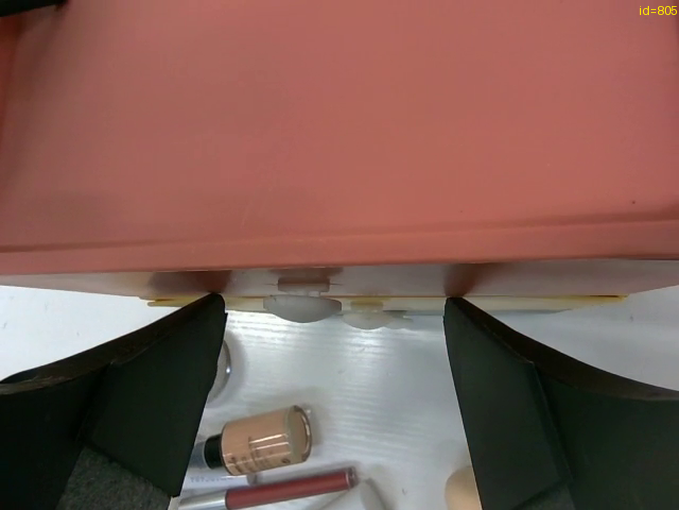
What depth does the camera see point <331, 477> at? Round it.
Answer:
27cm
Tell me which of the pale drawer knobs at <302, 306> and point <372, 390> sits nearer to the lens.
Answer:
the pale drawer knobs at <302, 306>
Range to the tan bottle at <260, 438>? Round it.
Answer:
27cm
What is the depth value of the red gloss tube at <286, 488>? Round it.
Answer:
28cm
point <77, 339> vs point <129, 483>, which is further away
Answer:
point <77, 339>
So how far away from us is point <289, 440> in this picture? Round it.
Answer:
26cm
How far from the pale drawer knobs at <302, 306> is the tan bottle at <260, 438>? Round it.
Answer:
16cm
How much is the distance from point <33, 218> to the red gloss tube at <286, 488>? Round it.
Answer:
25cm
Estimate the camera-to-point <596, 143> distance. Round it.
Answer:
8cm
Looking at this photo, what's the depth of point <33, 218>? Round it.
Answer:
11cm
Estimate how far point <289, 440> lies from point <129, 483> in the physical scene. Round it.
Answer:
19cm
